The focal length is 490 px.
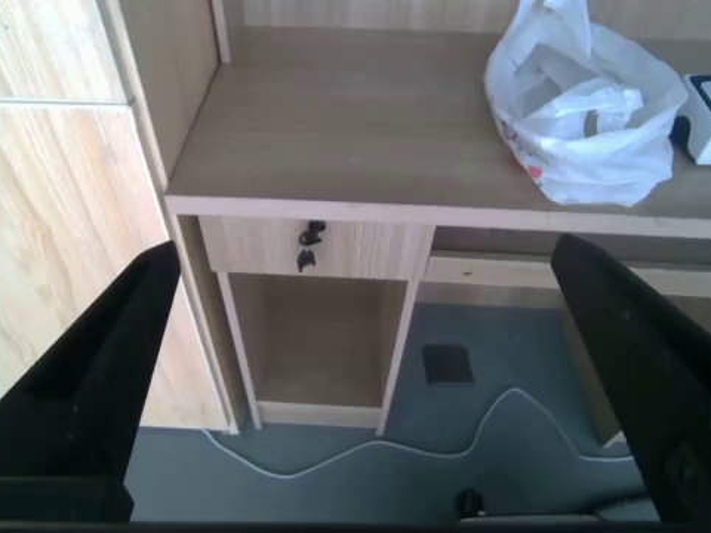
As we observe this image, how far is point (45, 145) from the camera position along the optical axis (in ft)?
1.56

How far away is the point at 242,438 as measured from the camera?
3.254 ft

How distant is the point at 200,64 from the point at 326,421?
0.71 metres

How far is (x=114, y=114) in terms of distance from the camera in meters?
0.46

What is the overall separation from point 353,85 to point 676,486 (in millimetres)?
680

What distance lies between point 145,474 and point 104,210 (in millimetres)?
625

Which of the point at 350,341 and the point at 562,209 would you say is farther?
the point at 350,341

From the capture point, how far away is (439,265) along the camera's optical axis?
0.63 metres

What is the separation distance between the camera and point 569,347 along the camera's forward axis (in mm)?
1209

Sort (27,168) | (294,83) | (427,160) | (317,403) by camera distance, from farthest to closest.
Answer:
(317,403), (294,83), (427,160), (27,168)

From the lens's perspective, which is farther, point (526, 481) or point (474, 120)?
point (526, 481)

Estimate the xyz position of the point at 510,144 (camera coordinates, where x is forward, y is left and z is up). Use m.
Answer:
(0.571, -0.171, 0.137)

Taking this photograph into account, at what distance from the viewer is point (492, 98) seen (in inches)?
22.92

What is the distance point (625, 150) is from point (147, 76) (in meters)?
0.49

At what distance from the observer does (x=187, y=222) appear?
0.58m

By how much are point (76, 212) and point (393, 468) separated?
75.8 cm

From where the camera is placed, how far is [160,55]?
497 millimetres

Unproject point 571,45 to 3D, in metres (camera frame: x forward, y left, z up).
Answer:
(0.650, -0.270, 0.280)

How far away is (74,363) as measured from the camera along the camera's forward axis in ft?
0.28

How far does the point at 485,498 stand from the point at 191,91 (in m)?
0.89

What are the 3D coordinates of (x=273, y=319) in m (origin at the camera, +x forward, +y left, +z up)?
(1.043, 0.180, -0.114)

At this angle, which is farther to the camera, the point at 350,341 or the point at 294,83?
the point at 350,341

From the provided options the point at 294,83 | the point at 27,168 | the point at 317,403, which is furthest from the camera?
the point at 317,403
